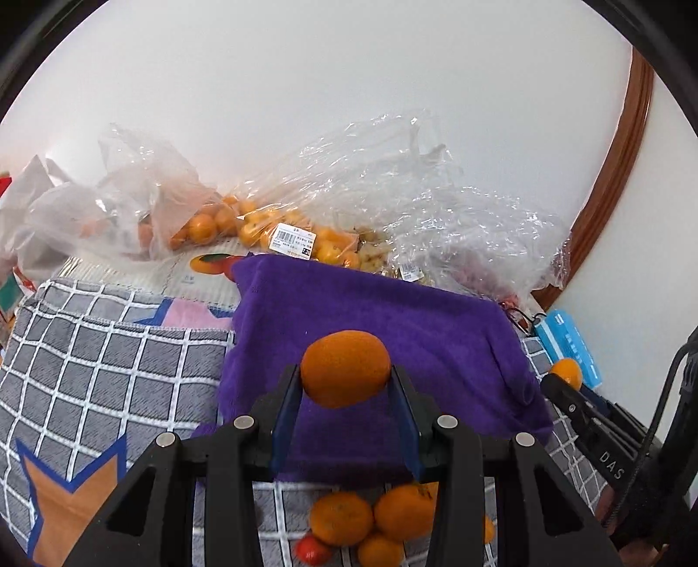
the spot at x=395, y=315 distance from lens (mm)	310
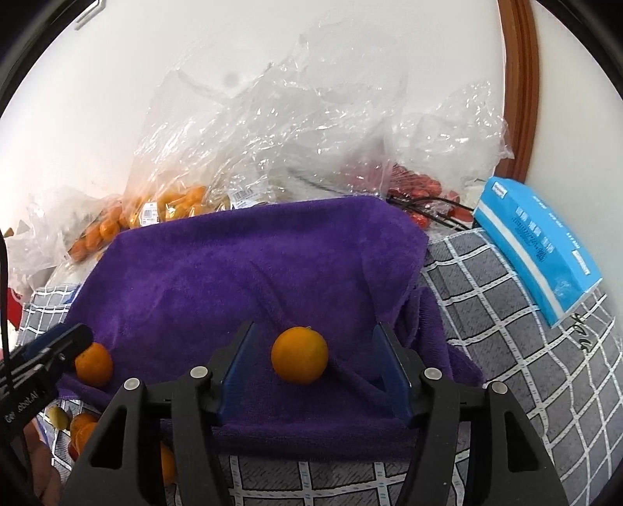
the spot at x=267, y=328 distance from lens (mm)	168
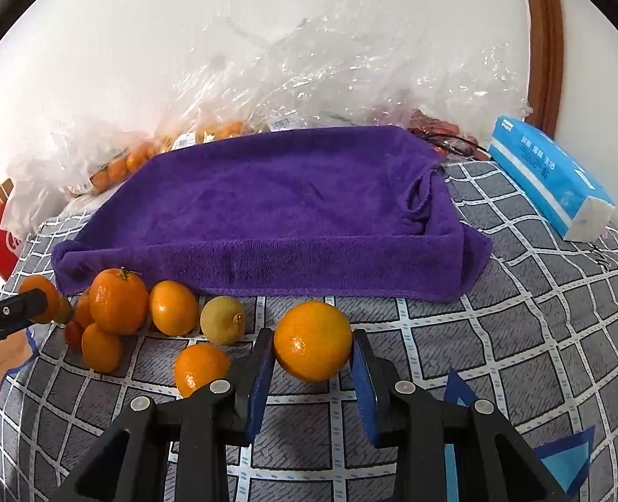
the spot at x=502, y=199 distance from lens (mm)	205
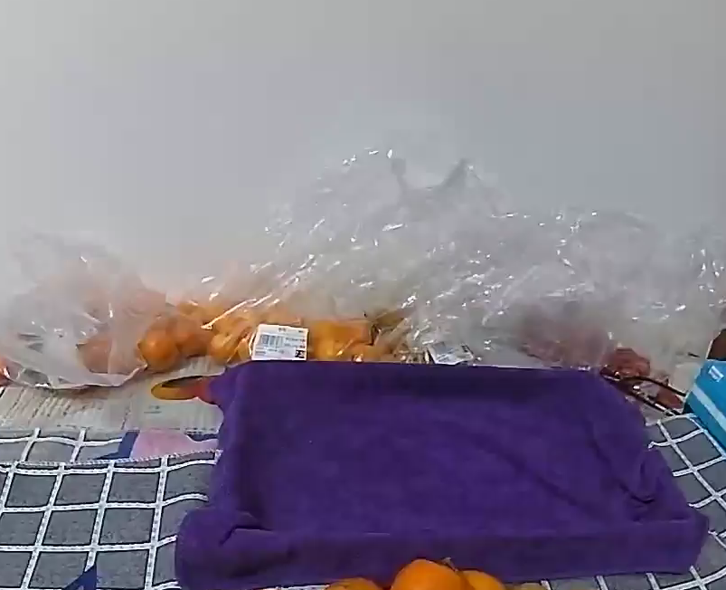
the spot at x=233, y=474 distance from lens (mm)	332
